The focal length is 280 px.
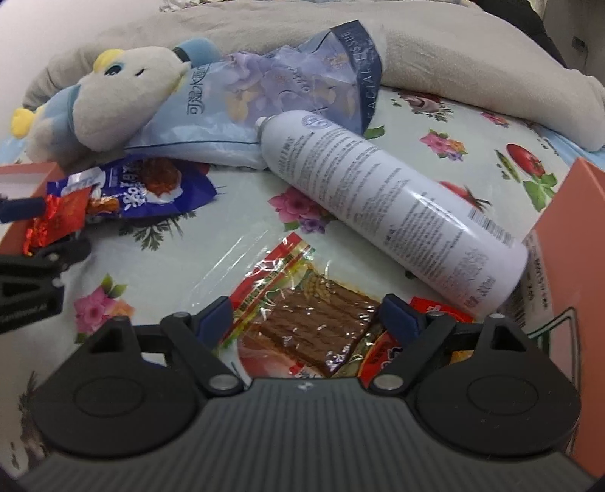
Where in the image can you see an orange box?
[567, 246]

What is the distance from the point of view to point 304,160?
185mm

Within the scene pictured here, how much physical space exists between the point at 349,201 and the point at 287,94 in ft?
0.399

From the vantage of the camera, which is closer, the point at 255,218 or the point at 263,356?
the point at 263,356

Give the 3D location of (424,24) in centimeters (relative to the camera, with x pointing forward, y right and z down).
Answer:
(40.6, 23.2, -41.7)

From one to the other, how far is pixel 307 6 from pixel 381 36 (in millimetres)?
414

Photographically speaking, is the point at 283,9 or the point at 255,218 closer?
the point at 255,218

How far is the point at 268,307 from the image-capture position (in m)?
0.165

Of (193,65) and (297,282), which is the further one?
(193,65)

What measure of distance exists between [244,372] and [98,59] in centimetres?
31.3

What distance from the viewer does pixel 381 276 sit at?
182 millimetres

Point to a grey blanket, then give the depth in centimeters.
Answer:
(454,57), 31.8 centimeters

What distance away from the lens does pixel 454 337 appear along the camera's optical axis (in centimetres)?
8.0

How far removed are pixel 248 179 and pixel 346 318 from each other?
14.5cm

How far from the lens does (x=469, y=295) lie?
0.451 feet

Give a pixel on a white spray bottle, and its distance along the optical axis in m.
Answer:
(378, 197), 0.161 m

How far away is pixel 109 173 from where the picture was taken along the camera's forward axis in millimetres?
215

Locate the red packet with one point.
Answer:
[61, 220]

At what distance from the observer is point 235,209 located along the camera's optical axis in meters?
0.215

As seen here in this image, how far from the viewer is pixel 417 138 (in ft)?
0.924

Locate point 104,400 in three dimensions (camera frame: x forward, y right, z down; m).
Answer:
(0.040, -0.044, 0.036)
